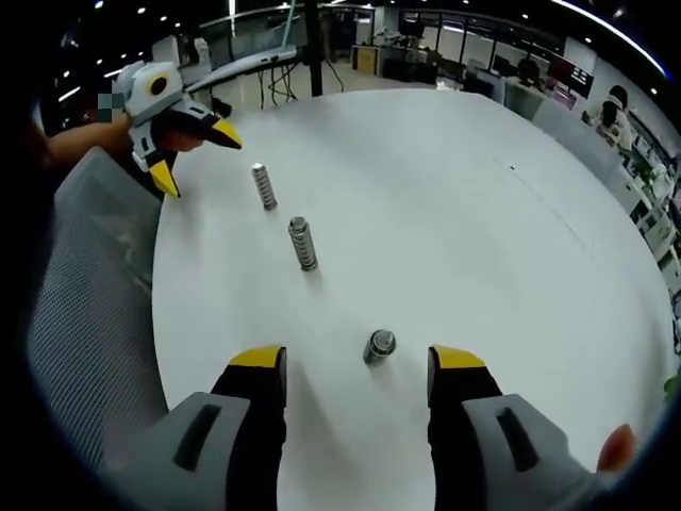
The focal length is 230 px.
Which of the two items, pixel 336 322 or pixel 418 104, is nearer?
pixel 336 322

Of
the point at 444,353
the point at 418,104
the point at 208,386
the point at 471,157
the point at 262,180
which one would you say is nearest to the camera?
the point at 444,353

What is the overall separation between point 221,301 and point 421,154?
0.34 m

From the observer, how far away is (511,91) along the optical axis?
1.16 metres

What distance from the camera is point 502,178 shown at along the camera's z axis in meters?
0.30

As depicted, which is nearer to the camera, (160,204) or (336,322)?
(336,322)

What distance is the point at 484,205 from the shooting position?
0.26 meters

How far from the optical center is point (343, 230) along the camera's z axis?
229 mm

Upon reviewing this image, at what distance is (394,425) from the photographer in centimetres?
12.3

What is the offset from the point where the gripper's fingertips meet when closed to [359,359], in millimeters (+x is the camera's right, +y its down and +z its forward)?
(3, 17, 29)

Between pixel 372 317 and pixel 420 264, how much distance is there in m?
0.07

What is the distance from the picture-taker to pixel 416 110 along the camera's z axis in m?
0.47

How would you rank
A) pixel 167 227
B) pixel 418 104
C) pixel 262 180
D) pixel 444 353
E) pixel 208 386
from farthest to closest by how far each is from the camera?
1. pixel 418 104
2. pixel 167 227
3. pixel 262 180
4. pixel 208 386
5. pixel 444 353

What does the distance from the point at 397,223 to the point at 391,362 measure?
0.464 ft

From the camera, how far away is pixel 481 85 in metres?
2.06

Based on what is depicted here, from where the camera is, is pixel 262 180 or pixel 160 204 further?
pixel 160 204

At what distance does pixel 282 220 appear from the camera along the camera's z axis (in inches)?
9.37

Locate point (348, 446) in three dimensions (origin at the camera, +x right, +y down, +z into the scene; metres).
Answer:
(-0.001, 0.134, 0.114)

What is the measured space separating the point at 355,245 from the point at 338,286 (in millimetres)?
47

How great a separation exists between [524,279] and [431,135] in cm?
31.9

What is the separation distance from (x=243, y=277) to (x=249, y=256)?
0.03 metres

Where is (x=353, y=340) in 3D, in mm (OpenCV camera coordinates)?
(3, 66, 164)

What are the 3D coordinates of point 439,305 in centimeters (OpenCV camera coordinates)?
(7.7, 4.4, 17.9)

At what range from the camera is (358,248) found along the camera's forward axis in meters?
0.21

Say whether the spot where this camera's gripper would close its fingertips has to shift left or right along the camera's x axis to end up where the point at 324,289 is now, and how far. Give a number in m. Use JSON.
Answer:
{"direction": "left", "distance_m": 0.026}

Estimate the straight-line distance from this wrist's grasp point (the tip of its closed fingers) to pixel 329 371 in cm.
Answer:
3.9

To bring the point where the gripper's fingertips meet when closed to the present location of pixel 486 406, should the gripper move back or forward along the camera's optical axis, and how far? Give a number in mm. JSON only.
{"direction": "back", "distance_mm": 76}
